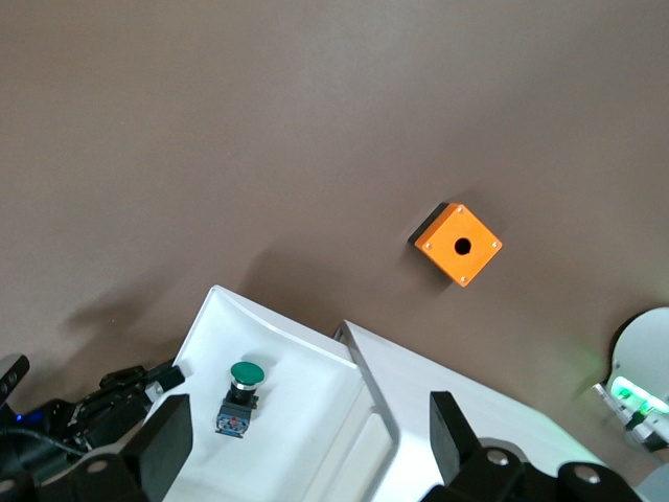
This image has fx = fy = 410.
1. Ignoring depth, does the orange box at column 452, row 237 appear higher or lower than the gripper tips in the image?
Higher
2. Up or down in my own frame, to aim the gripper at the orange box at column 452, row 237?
Up
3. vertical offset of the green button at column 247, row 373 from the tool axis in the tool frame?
11 cm down
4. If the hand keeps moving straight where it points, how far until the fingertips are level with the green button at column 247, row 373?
Approx. 27 cm
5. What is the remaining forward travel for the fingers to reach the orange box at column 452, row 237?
Approx. 33 cm
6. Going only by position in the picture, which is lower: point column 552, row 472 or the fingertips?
Point column 552, row 472
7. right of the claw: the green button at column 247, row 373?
No
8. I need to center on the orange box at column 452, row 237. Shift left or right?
Right
